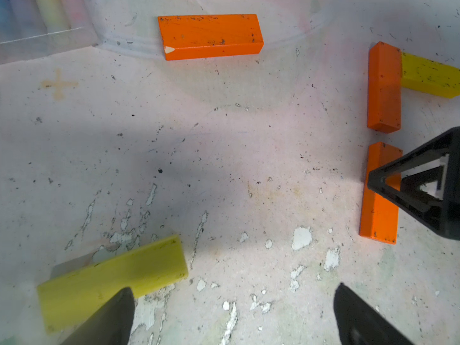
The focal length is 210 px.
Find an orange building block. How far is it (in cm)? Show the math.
Location: (384, 120)
Endpoints: (383, 132), (385, 43)
Apparent size = sqrt((385 - 383)^2 + (132 - 43)^2) = 89 px
Real size ≈ 9.0 cm
Depth = focal length * real size / apparent size = 210 * 9.0 / 89 = 21.2 cm
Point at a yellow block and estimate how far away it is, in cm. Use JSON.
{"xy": [152, 266], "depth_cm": 14.3}
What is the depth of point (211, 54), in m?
0.186
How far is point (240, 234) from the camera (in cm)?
17.4
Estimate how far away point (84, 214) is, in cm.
15.0
